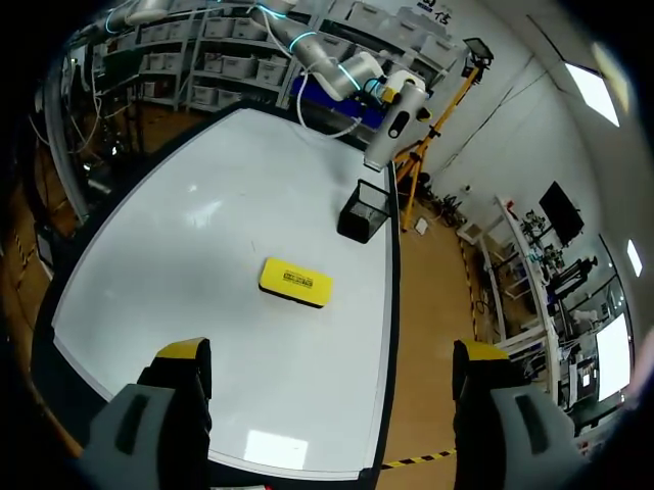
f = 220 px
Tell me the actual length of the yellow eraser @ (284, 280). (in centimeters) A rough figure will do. 11
